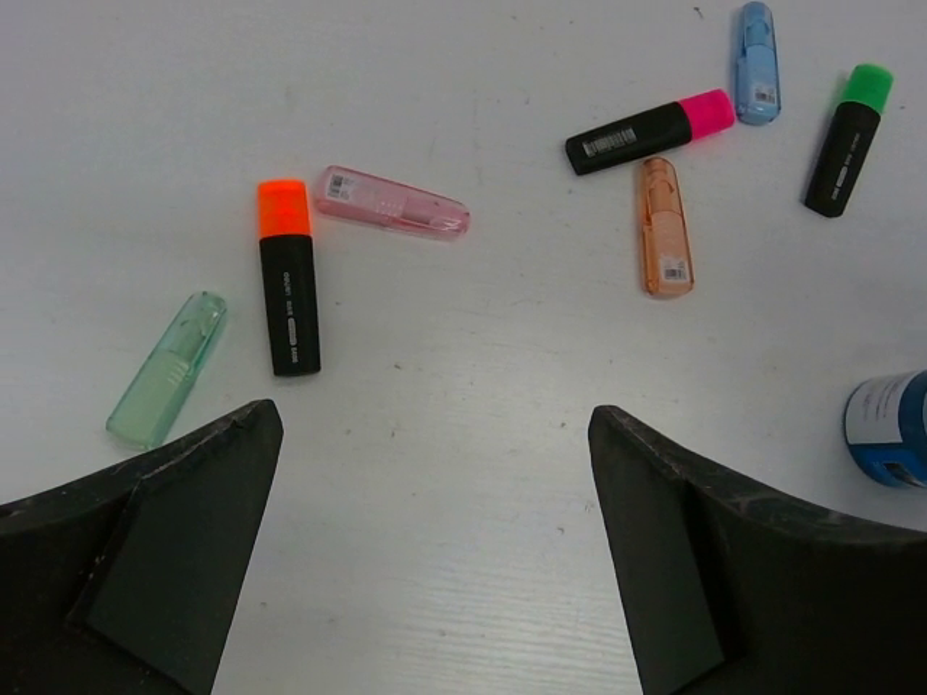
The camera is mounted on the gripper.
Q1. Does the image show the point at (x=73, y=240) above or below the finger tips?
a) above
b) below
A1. a)

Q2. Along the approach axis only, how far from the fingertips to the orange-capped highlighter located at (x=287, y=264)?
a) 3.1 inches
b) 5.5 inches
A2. b)

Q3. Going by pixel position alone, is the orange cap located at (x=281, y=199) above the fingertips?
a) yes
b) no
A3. a)

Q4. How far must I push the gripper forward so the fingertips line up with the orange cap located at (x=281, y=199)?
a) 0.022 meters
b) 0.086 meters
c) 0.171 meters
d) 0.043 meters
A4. c)

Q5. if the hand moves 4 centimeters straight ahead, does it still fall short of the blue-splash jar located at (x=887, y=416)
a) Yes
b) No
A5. a)

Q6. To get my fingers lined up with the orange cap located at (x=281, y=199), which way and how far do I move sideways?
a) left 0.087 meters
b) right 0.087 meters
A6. a)

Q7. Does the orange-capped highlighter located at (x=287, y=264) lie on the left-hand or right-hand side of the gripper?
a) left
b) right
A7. a)

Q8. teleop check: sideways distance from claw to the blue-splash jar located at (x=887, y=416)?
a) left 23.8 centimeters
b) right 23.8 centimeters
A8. b)

